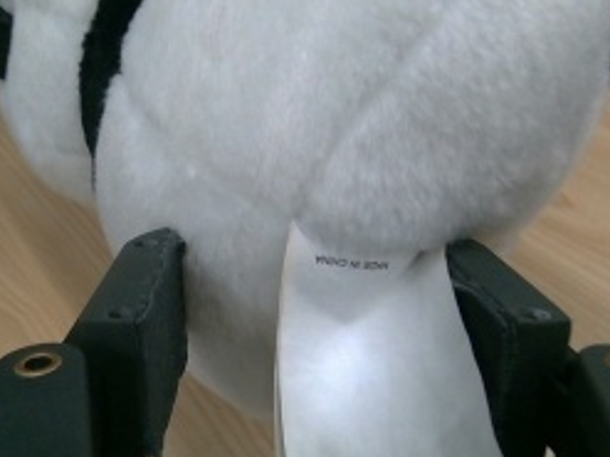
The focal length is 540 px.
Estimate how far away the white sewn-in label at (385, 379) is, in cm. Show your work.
Actual span: about 2.8 cm
Edge pixels: (275, 379), (480, 379)
Span in the image = 480 - 275 = 205 px
Depth = focal length * actual span / span in the image = 540 * 2.8 / 205 = 7.4 cm
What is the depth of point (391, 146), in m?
0.08
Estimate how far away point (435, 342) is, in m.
0.08
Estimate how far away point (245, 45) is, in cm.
10.1
